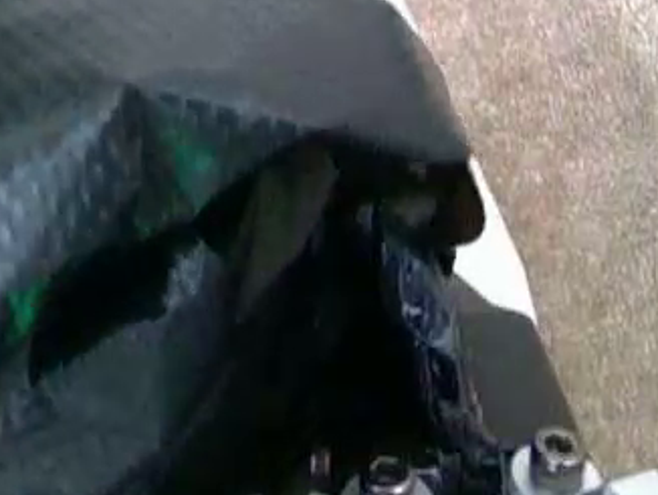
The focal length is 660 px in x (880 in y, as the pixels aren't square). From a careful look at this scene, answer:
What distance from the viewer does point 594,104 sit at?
12.94 inches

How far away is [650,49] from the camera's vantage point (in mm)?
320

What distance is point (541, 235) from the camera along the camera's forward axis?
32.5 cm

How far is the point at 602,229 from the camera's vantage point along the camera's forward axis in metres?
0.311

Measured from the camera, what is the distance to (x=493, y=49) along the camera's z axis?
0.366 m

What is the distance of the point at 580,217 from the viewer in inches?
12.52

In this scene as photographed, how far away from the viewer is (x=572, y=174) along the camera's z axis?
0.326 m

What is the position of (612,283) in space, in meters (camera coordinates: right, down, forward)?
(0.134, 0.013, 0.302)

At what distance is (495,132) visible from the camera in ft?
1.158

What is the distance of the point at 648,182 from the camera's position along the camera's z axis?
30.5 centimetres

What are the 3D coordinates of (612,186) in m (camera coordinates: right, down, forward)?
(0.138, -0.022, 0.314)
